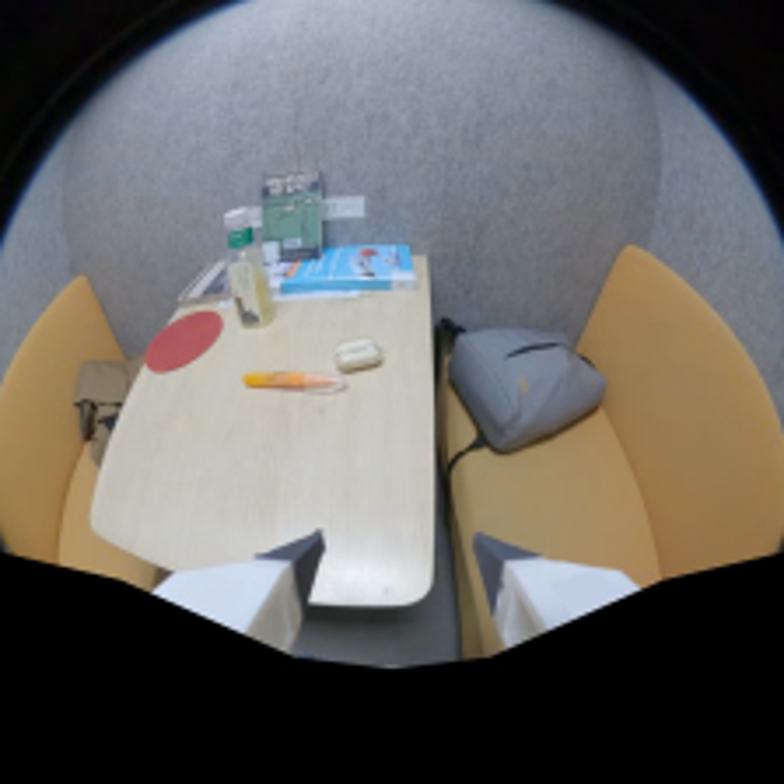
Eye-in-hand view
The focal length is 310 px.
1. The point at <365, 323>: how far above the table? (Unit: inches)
0.0 inches
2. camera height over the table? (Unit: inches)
10.8 inches
